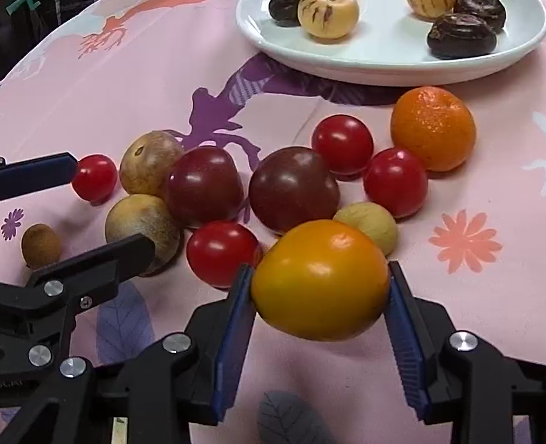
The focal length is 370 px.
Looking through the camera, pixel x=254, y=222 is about 7 inches away.
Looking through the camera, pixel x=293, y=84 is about 9 inches away.
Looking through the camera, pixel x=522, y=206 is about 6 inches away.
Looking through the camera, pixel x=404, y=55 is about 9 inches away.
